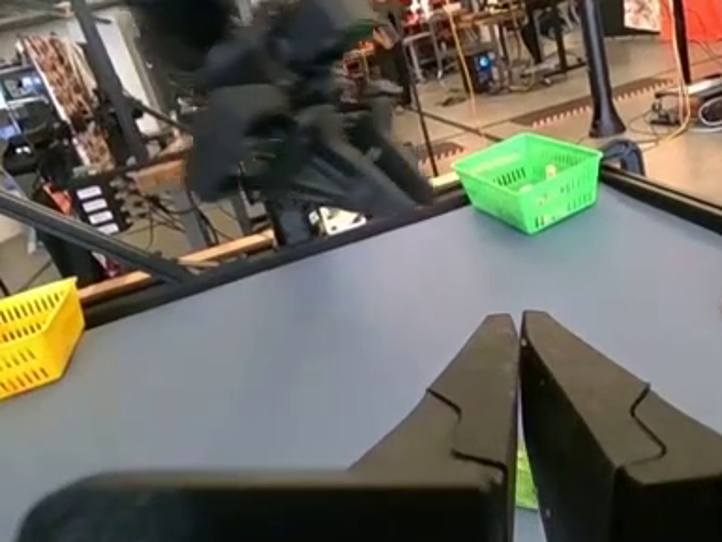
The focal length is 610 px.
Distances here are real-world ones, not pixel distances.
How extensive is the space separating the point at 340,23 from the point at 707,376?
0.299 m

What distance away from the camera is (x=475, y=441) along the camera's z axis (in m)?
0.063

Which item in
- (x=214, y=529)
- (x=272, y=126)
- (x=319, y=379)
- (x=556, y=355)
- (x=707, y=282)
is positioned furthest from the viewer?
(x=319, y=379)

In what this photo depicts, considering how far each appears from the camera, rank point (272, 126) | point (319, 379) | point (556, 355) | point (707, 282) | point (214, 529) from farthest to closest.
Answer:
point (319, 379) > point (707, 282) > point (272, 126) > point (556, 355) > point (214, 529)

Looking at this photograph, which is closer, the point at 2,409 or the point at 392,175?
the point at 392,175

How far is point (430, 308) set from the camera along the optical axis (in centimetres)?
56.7

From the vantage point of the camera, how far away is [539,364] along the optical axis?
0.084 meters

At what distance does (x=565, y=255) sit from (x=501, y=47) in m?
4.196

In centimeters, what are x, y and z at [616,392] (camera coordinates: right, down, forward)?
(3.1, 1.5, 7.1)

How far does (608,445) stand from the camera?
60mm

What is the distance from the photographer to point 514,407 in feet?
0.234

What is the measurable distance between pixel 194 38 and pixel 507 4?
14.631ft

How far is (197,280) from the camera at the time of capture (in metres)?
0.824

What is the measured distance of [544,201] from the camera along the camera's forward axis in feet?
2.090

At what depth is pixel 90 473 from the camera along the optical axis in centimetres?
50.4

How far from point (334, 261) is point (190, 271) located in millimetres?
200

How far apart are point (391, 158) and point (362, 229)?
1.472 feet

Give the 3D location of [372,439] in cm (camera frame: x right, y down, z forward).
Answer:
(0.9, 11.3, 41.8)

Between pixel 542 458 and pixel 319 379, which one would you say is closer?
pixel 542 458

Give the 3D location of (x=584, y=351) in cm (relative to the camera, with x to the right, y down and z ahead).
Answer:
(3.2, 1.2, 8.4)

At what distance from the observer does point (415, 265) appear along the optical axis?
0.675 m

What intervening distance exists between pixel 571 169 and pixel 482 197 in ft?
0.409

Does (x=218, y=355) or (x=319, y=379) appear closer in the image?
(x=319, y=379)
